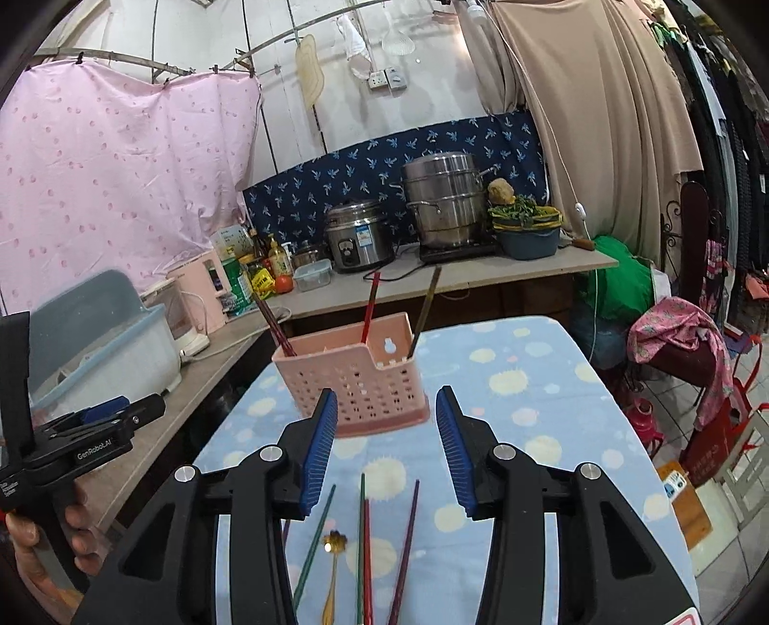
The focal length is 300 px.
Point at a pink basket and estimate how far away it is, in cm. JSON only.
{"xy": [378, 387], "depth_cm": 38.2}
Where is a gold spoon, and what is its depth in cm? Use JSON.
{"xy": [335, 543], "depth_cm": 25.0}
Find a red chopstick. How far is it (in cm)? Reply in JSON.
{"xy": [375, 283], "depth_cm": 38.7}
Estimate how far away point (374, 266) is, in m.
1.126
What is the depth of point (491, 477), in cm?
7.1
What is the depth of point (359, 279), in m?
1.062
